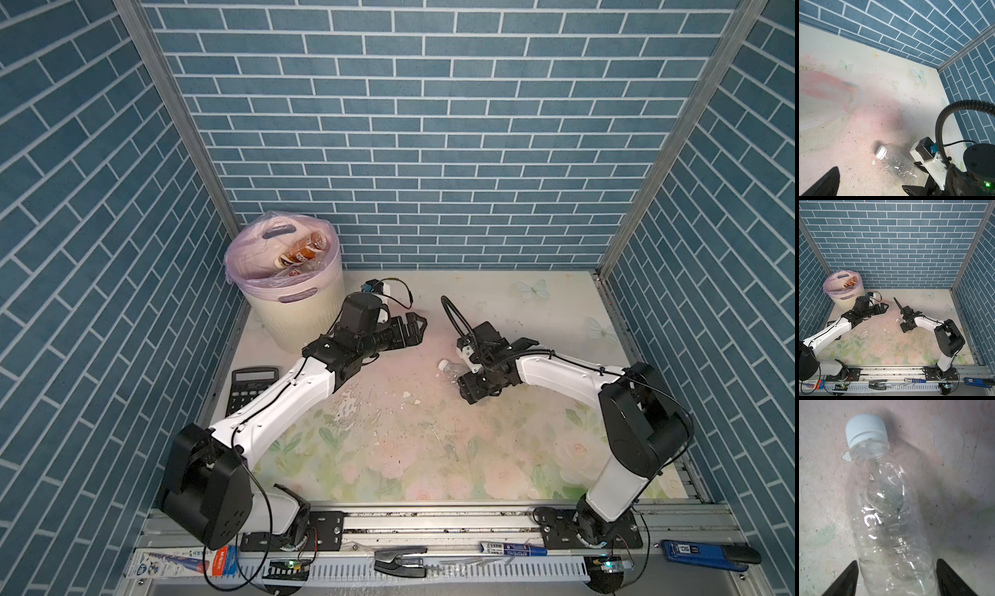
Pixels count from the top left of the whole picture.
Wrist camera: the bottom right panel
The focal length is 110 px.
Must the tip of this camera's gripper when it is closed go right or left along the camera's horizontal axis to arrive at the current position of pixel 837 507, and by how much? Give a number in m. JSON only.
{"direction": "left", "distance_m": 0.063}

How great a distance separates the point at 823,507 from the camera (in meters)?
0.12

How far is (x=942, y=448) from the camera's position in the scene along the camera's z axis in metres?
0.11

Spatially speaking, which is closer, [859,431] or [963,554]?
[859,431]

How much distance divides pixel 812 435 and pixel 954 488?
5.87 inches

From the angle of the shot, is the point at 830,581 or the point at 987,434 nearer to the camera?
the point at 987,434

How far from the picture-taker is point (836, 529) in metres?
0.12

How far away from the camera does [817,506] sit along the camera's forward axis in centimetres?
12.0

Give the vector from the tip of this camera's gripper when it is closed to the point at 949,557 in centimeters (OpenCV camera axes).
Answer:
(5.9, 0.6, 2.6)

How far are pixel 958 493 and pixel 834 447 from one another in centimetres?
13.1

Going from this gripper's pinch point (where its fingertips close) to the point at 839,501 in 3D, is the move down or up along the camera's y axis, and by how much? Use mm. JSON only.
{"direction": "up", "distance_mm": 51}

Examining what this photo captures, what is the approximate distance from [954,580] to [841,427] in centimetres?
15.0

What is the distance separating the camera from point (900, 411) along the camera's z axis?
105 millimetres

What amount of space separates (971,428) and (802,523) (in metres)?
0.20

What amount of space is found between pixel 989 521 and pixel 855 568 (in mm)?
132

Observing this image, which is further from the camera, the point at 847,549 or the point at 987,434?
the point at 847,549

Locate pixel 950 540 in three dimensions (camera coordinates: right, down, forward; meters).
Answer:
(0.057, 0.042, 0.116)

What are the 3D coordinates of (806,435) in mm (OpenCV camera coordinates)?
(-91, -58, 112)

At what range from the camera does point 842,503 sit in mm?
118

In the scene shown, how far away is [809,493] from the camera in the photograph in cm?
11.9

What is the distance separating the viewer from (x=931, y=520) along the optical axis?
0.12 metres

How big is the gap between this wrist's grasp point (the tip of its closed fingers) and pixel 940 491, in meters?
0.08

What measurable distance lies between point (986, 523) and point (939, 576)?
0.238 ft

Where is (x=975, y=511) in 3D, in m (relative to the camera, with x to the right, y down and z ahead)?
(0.079, 0.013, 0.111)

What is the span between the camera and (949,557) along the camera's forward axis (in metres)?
0.12
